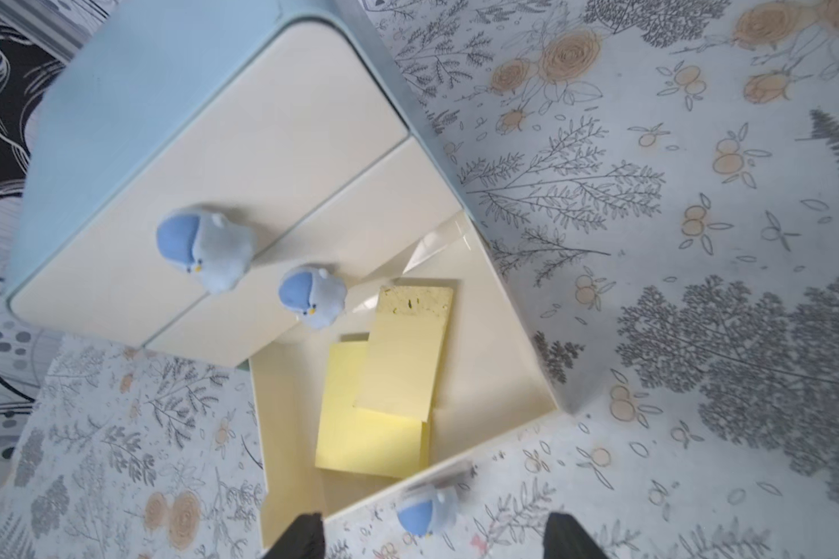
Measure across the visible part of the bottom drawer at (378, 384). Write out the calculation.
True span ≈ 17.2 cm
Opposite edges: (262, 450), (512, 308)
Apparent span = √((512 − 262)² + (450 − 308)²) = 288 px
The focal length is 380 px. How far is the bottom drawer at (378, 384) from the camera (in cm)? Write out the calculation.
Depth = focal length × true span / apparent span = 380 × 17.2 / 288 = 22.7 cm
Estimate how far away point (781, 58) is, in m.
0.20
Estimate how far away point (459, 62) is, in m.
0.31
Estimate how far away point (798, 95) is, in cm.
19.4
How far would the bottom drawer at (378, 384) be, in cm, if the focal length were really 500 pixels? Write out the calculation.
Depth = focal length × true span / apparent span = 500 × 17.2 / 288 = 29.9 cm
